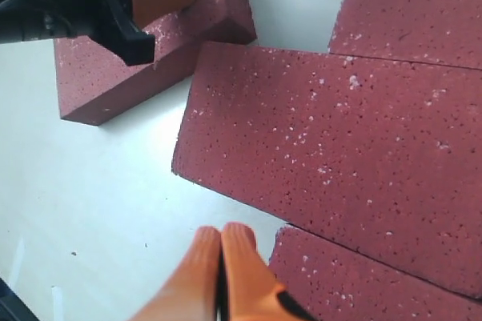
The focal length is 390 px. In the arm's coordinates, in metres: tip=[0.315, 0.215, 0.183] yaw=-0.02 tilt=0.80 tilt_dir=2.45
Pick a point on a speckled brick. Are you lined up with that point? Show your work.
Speckled brick: pixel (358, 150)
Going straight down, the gripper lands at: (373, 226)
Offset right in the image ≈ -0.009 m
Offset up in the image ≈ 0.047 m
Image right, in the arm's axes = (cos(yaw), sin(yaw)) = (cos(-0.02), sin(-0.02)) = (1.000, -0.020)
Image up, in the arm's axes = (-sin(yaw), cos(yaw)) = (0.020, 1.000)
Move = offset right × image right + offset up × image up = -0.009 × (1.000, -0.020) + 0.047 × (0.020, 1.000) = (-0.008, 0.047) m
Goal = tip + move = (0.315, 0.215) + (-0.008, 0.047) = (0.307, 0.262) m
Length of the move = √((-0.008)² + 0.047²) = 0.048 m
Lined up (within 0.02 m)? 0.048 ≥ 0.02, so no
